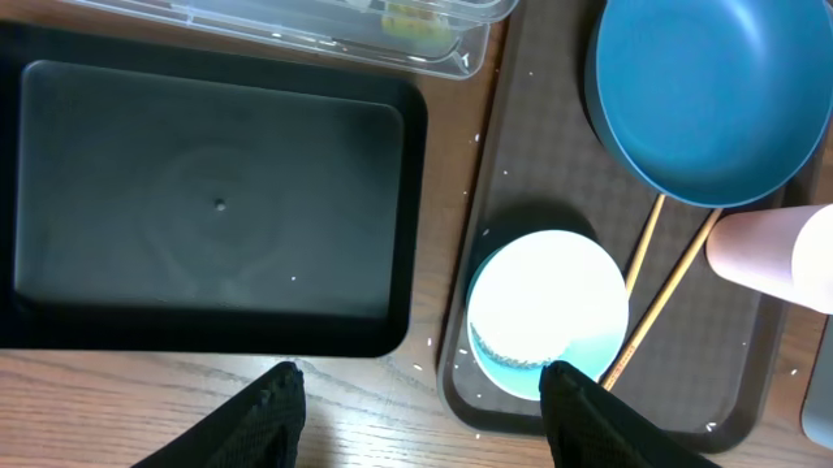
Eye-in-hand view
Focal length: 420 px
What's the left-right separation from the fingertips to the black tray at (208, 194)? Roughly is fine. Answer: 15 cm left.
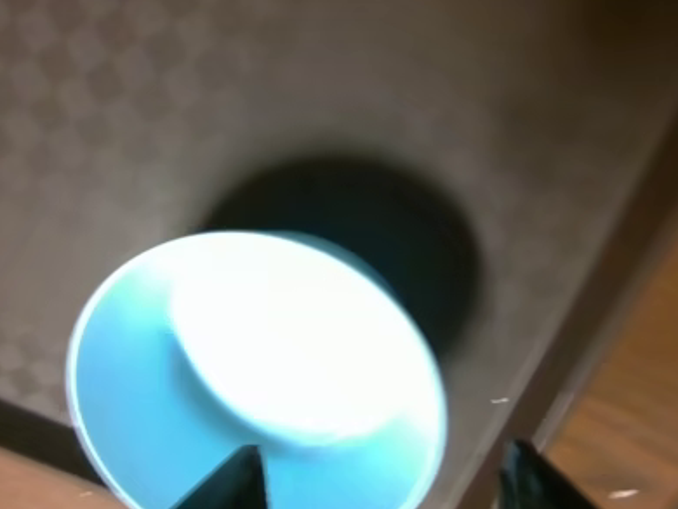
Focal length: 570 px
What's the left-right separation from the fingertips to the brown tray at (171, 112)? Roughly is fine. Answer: 7 cm left.
